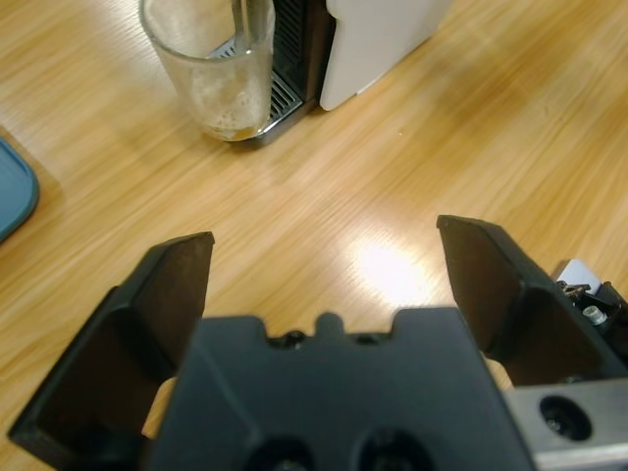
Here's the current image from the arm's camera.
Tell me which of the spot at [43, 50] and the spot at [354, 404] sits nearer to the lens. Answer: the spot at [354, 404]
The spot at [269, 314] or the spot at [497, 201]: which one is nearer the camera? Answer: the spot at [269, 314]
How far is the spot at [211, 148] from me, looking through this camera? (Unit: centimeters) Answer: approx. 25.7cm
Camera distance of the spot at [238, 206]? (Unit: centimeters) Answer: approx. 25.3cm
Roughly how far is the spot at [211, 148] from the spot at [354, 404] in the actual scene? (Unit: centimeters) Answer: approx. 26.3cm
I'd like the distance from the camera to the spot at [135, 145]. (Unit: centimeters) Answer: approx. 24.6cm
